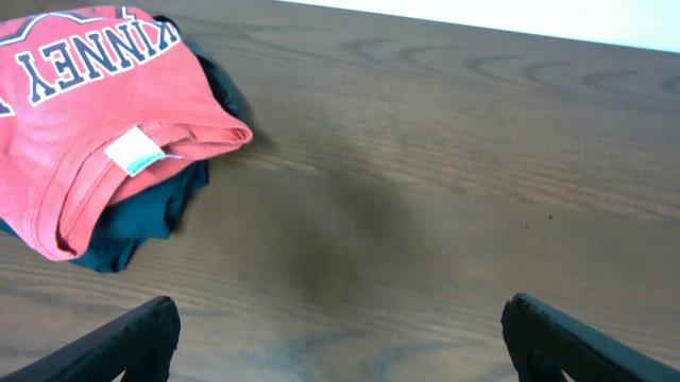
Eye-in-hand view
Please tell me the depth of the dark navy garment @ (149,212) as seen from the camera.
13.6 in

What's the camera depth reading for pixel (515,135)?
19.5 in

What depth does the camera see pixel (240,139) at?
13.3 in

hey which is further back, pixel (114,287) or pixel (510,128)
pixel (510,128)

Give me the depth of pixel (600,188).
18.2 in

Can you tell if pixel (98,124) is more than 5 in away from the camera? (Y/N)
Y

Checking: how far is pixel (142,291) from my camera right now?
14.3 in

